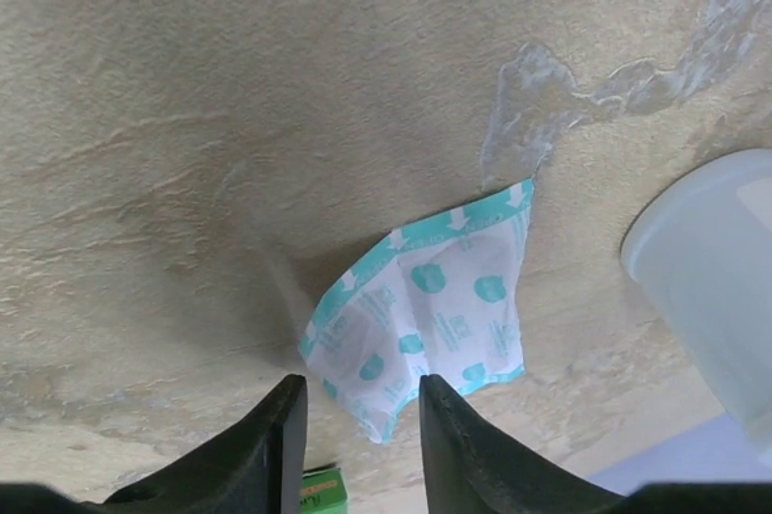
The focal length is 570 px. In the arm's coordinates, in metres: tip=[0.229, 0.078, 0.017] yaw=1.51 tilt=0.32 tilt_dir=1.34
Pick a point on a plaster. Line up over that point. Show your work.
Plaster: pixel (182, 150)
Spot straight below the gripper: (361, 379)
Offset right in the image ≈ -0.027 m
Offset up in the image ≈ 0.074 m
Image right, in the arm's axes = (cos(yaw), sin(yaw)) = (cos(1.51), sin(1.51)) = (0.061, 0.998)
Image up, in the arm's axes = (-sin(yaw), cos(yaw)) = (-0.998, 0.061)
Move = offset right · image right + offset up · image up = -0.027 · (0.061, 0.998) + 0.074 · (-0.998, 0.061) = (-0.075, -0.022) m
New position = tip + move = (0.229, 0.078) + (-0.075, -0.022) = (0.154, 0.056) m
Length of the move = √((-0.075)² + (-0.022)²) = 0.078 m
Lined up already (within 0.02 m)? 0.078 ≥ 0.02, so no
